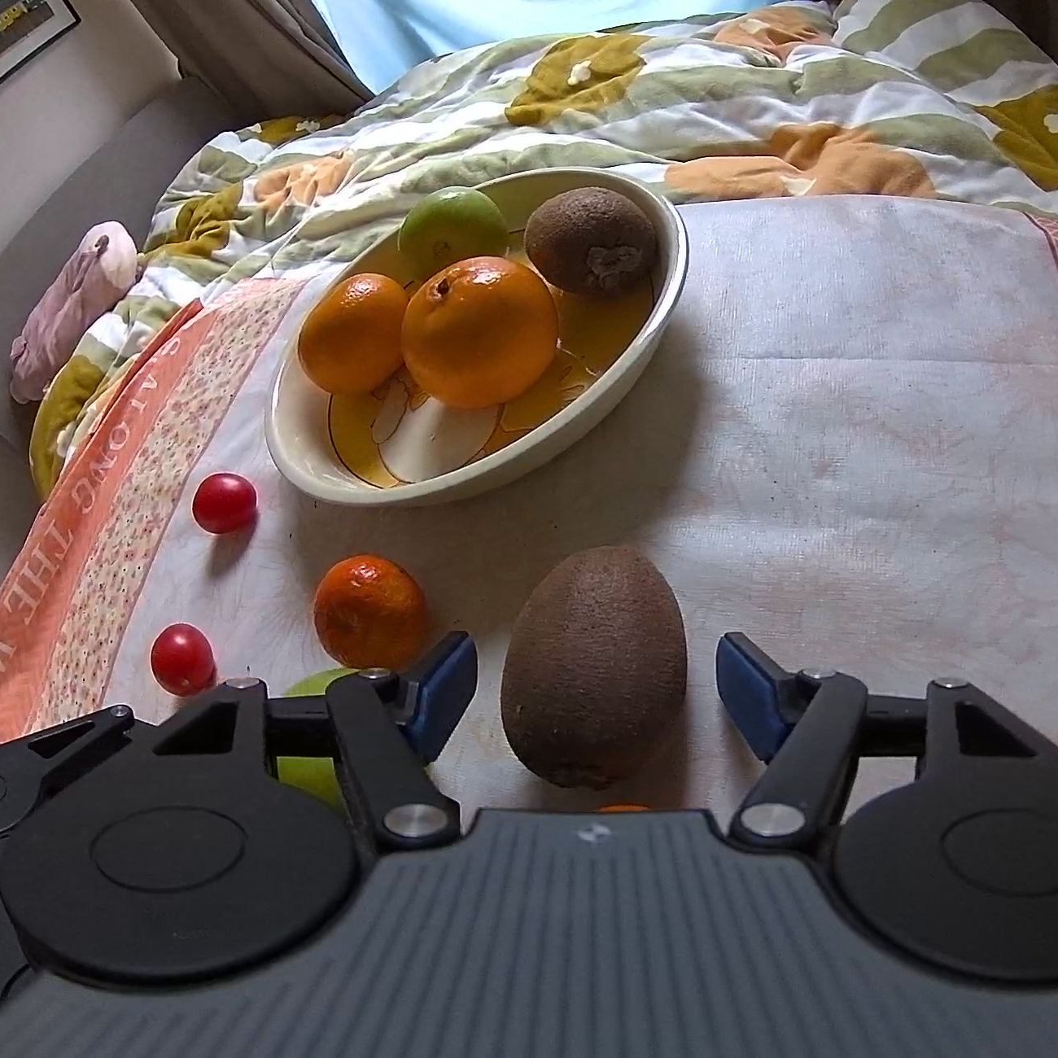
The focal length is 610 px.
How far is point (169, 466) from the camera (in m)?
0.330
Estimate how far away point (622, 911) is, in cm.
4.5
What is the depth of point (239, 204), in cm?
96.2
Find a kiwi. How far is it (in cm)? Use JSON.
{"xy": [593, 677], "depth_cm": 12.0}
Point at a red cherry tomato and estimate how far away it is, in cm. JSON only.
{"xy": [227, 497], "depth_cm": 25.6}
